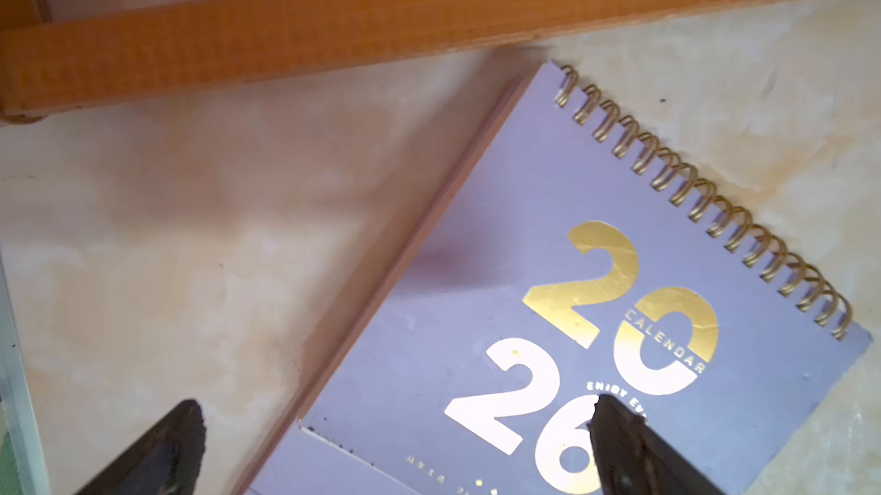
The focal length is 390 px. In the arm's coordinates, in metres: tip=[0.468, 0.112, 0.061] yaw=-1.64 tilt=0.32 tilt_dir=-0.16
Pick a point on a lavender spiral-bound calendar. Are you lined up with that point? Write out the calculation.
Lavender spiral-bound calendar: pixel (584, 277)
Going straight down, the gripper lands at: (390, 340)
Offset right in the image ≈ 0.065 m
Offset up in the image ≈ 0.020 m
Image right, in the arm's axes = (cos(yaw), sin(yaw)) = (cos(-1.64), sin(-1.64)) = (-0.069, -0.998)
Image up, in the arm's axes = (-sin(yaw), cos(yaw)) = (0.998, -0.069)
Move = offset right × image right + offset up × image up = 0.065 × (-0.069, -0.998) + 0.020 × (0.998, -0.069) = (0.015, -0.066) m
Target = tip + move = (0.468, 0.112) + (0.015, -0.066) = (0.483, 0.046) m
Distance to move = √(0.015² + (-0.066)²) = 0.068 m
Lined up (within 0.02 m)? 0.068 ≥ 0.02, so no
